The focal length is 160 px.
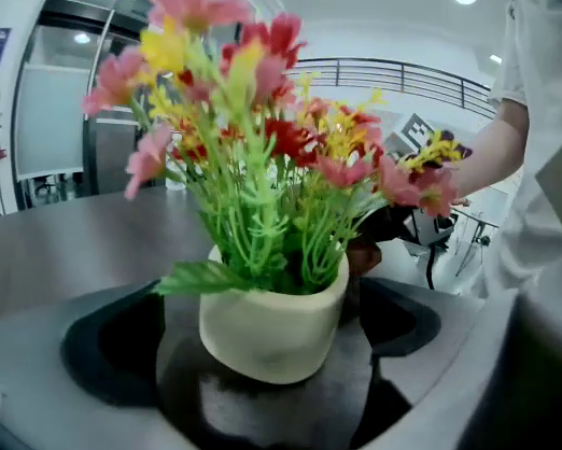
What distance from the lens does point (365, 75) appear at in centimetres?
260.3

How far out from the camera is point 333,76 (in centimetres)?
287.6

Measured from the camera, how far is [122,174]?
154.8cm

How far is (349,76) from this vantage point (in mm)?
2744

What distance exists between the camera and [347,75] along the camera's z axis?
9.027ft

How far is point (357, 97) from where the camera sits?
111.68 inches

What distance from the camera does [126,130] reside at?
1.370 meters

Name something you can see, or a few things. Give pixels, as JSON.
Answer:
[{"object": "cream flower pot", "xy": [270, 326]}]
